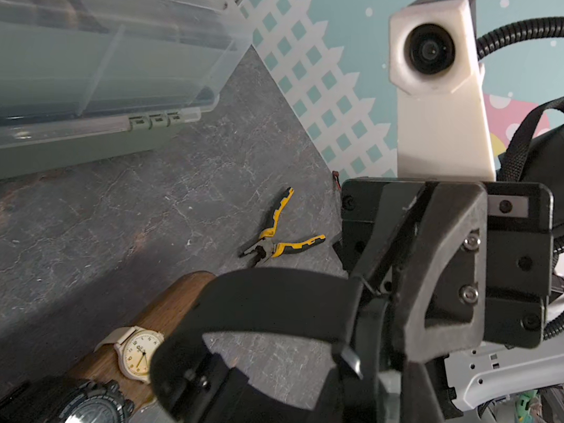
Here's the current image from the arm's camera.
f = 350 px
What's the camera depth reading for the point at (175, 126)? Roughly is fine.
0.42 m
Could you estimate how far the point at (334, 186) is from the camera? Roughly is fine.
0.75 m
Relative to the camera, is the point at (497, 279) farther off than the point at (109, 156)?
no
